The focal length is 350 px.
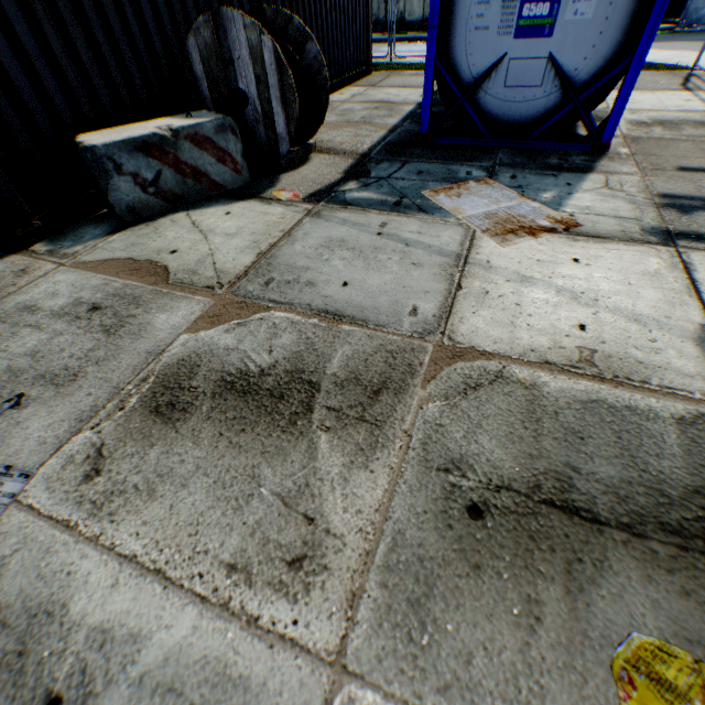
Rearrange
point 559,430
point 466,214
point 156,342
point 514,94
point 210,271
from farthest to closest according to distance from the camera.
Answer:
point 514,94, point 466,214, point 210,271, point 156,342, point 559,430

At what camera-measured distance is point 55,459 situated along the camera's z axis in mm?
2100

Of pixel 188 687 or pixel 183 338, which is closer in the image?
pixel 188 687

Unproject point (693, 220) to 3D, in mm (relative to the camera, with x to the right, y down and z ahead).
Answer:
(3674, -1419, 3799)

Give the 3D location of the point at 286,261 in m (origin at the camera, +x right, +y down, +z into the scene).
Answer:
(-0.67, -0.92, 3.58)

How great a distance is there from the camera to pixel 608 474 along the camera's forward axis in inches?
74.2

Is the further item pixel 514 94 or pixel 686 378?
pixel 514 94

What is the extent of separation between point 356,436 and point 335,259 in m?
2.06

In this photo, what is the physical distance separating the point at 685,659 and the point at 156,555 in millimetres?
2267

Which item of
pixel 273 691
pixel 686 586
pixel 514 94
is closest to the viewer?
pixel 273 691

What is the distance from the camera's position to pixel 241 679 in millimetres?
1379

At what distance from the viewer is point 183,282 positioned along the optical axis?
3.40 m

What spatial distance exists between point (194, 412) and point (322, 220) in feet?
9.26

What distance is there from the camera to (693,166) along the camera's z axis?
4.88 metres

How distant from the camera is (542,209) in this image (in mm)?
4148

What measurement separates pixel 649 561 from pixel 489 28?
21.5 ft

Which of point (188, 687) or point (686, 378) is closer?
point (188, 687)

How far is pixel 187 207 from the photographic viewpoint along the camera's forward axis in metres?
4.67

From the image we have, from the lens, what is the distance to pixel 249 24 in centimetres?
434

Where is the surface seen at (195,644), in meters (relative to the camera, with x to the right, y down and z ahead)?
(-0.65, 1.21, 1.46)

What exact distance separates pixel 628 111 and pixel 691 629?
920cm

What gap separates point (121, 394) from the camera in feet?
7.98

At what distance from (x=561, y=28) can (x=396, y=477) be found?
6.34 meters
